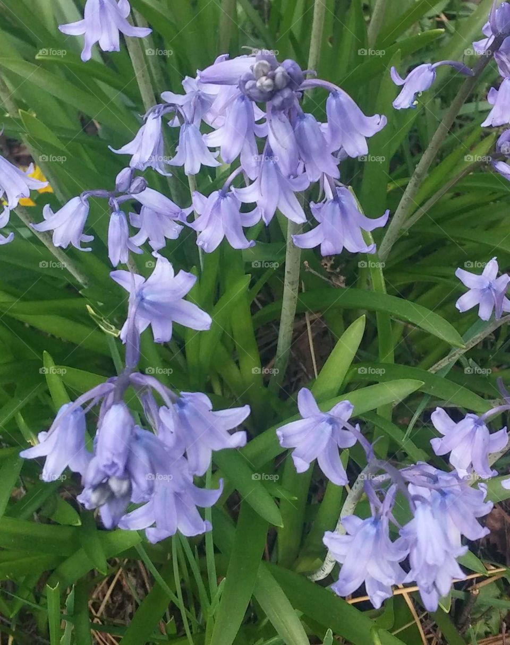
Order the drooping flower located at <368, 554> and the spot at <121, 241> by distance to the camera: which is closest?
The drooping flower located at <368, 554>.
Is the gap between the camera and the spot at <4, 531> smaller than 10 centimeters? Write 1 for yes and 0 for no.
0
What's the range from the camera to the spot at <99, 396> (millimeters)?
~173 millimeters.
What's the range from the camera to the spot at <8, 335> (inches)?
~11.0 inches.
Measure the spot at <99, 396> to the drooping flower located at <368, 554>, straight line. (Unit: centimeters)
~7.1 centimeters.
